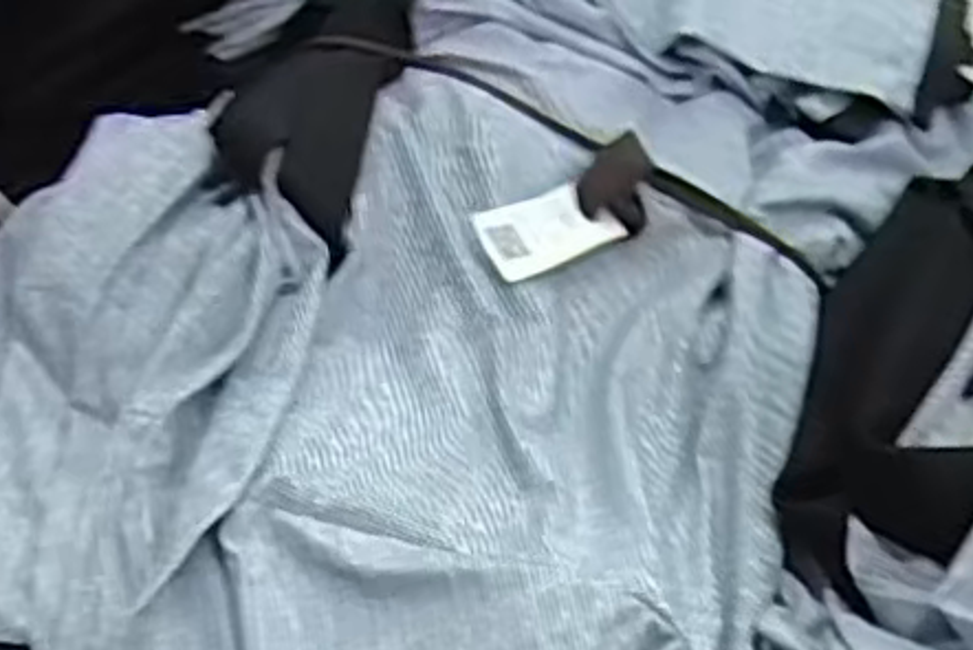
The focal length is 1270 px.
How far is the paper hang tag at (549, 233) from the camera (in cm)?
66.2
